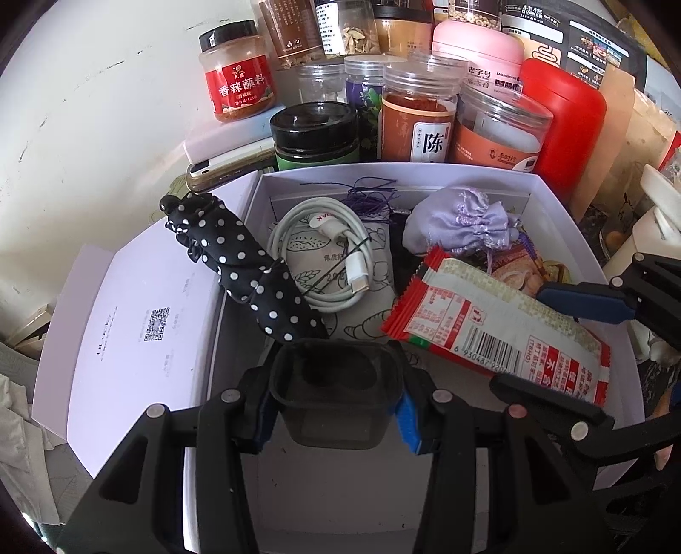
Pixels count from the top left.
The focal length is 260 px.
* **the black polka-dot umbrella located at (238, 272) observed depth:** 10 centimetres
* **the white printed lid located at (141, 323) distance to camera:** 12 centimetres
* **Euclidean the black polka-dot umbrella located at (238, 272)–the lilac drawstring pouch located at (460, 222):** 12 centimetres
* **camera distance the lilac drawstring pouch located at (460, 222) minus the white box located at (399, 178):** -4 centimetres
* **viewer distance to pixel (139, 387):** 9 centimetres
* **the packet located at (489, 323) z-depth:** 11 centimetres
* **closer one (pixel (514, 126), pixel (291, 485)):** pixel (291, 485)
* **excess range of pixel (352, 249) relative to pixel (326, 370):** 4 centimetres
